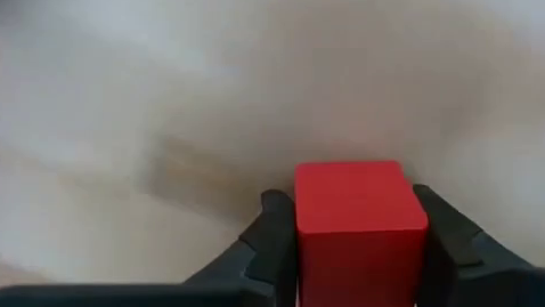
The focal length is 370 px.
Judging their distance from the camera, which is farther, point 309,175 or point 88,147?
point 88,147

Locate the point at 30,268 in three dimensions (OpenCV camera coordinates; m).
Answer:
(-0.093, 0.044, 0.151)

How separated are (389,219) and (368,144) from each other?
1.30 inches

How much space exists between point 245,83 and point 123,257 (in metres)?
0.083

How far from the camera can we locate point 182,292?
3.8 centimetres

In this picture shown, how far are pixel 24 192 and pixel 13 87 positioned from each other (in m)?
0.038

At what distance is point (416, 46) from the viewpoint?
0.313 ft

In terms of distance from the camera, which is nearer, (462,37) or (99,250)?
(462,37)

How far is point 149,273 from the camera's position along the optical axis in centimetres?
14.5

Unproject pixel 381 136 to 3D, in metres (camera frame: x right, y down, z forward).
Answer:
(0.032, -0.005, 0.108)

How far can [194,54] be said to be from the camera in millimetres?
104

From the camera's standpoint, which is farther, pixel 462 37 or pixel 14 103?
pixel 14 103

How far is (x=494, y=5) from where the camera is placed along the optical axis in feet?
0.290

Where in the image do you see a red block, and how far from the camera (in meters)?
(359, 229), 0.080 meters

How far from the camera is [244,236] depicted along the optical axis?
77 mm

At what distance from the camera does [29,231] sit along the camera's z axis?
14.2 centimetres

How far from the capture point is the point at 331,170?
4.05 inches
